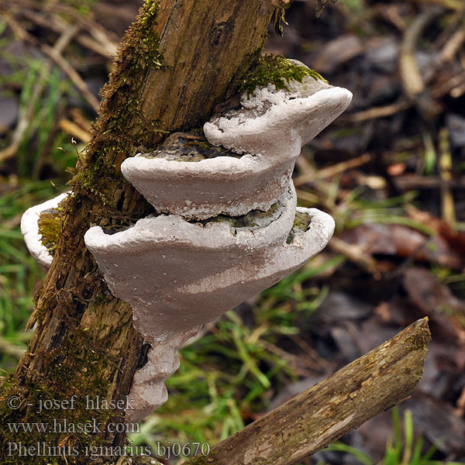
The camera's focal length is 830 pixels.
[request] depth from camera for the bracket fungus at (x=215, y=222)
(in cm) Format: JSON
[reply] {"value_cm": 36.0}
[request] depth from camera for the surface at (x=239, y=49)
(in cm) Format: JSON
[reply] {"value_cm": 36.5}
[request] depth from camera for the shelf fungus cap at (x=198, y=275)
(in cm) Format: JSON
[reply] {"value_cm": 37.0}
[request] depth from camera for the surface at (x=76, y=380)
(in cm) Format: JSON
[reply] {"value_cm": 39.8}
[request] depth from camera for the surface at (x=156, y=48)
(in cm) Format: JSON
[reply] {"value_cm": 36.0}
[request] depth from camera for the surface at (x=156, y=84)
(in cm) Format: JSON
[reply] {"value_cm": 36.5}
